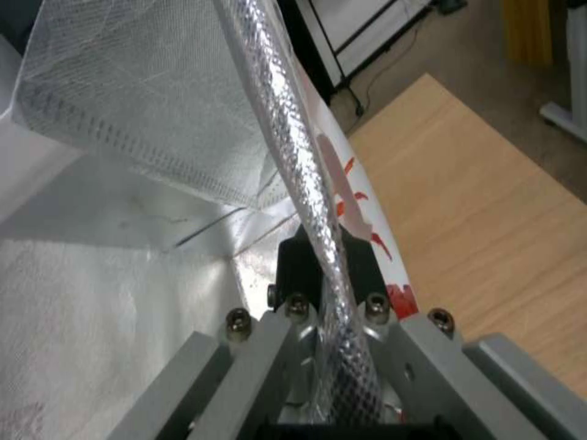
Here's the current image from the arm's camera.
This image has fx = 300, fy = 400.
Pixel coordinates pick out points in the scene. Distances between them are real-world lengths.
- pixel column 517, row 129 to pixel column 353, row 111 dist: 1.22 m
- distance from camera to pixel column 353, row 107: 2.40 m
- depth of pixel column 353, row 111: 2.37 m
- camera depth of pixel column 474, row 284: 0.36 m
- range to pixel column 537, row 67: 1.46 m
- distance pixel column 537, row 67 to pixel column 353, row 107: 1.20 m
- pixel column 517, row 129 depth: 1.34 m
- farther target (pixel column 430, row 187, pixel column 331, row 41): pixel column 331, row 41
